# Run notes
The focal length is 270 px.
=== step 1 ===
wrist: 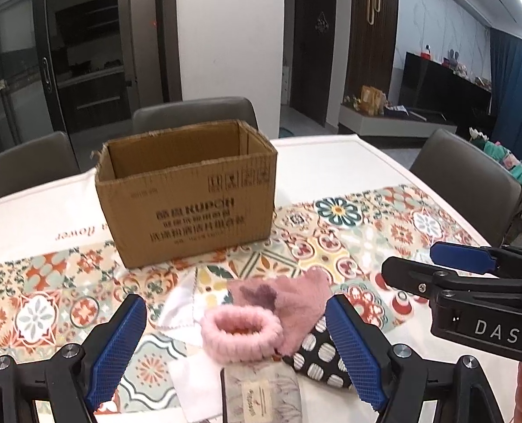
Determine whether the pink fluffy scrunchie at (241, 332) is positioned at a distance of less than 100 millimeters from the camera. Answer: no
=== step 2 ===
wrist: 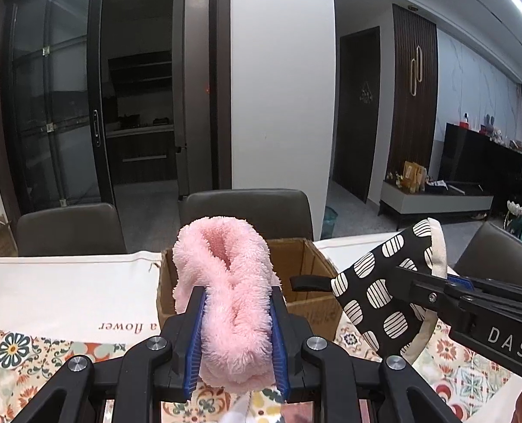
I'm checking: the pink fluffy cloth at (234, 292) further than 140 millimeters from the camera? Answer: no
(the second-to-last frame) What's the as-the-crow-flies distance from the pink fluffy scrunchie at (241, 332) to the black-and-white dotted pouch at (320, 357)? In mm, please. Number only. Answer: 90
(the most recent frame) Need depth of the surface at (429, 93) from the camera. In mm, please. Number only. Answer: 2239
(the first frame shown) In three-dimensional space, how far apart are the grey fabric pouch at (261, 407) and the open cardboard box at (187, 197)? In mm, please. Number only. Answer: 255
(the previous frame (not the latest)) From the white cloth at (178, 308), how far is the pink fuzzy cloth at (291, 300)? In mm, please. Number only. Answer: 140
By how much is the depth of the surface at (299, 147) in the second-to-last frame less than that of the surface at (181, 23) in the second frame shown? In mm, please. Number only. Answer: 518
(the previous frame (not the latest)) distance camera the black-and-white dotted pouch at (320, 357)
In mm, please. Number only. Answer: 243
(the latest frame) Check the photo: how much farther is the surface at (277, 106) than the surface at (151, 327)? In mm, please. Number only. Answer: 937
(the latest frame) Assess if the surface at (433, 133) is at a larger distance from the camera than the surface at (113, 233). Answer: yes
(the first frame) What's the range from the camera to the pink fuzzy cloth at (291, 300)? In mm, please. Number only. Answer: 292
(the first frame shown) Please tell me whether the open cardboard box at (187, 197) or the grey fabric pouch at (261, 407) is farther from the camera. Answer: open cardboard box
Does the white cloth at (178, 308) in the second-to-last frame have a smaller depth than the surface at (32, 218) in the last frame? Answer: yes
